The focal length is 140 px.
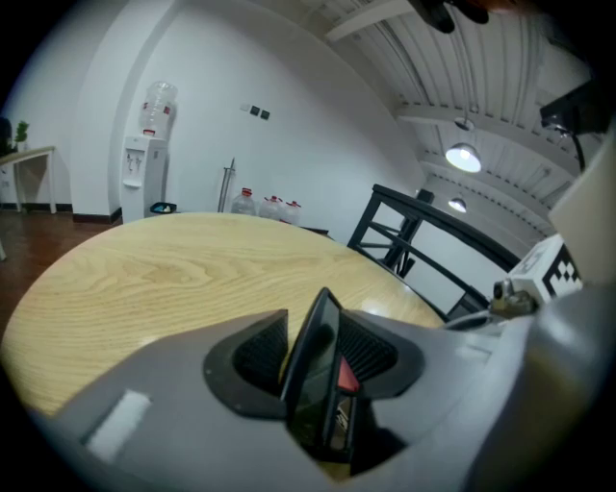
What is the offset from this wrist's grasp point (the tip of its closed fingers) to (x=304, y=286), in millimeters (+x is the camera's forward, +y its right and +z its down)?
(80, -14, 7)

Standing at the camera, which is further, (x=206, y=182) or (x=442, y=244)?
(x=442, y=244)

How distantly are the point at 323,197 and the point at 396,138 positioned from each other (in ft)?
6.600

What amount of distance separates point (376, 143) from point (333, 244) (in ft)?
8.844

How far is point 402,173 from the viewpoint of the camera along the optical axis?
303.7 cm

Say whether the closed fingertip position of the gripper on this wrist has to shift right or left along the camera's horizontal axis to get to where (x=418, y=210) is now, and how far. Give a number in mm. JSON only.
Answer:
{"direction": "right", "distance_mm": 519}

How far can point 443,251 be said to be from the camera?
3033mm

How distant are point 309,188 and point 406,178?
118.70 inches

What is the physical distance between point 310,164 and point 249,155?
78.4 centimetres

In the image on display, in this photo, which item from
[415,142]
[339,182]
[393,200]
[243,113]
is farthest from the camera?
[415,142]

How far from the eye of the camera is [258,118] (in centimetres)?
117.4

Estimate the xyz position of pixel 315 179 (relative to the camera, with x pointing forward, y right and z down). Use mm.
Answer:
(1938, 84, -876)

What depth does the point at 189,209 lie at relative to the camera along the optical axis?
1265mm

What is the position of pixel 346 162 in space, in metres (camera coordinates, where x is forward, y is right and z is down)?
(2.051, 0.583, -1.221)

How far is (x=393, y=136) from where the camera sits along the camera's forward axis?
221.1cm

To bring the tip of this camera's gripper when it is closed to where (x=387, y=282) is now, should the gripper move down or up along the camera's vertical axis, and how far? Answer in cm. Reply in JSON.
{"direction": "down", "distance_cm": 3.5}

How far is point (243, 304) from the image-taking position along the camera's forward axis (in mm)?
133

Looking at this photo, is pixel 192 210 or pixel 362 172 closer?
pixel 192 210

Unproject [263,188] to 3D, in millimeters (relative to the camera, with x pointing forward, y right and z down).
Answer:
(1635, -546, -632)

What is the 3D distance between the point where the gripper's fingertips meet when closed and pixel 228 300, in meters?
0.090

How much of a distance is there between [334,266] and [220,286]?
193 mm

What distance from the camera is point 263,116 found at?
118.6 centimetres

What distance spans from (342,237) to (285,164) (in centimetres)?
186.2

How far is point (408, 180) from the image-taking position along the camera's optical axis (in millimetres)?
3352

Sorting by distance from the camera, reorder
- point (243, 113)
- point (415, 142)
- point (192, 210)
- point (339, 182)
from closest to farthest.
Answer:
point (243, 113) → point (192, 210) → point (339, 182) → point (415, 142)

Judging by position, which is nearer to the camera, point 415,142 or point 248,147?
point 248,147

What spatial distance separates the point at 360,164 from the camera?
2.196m
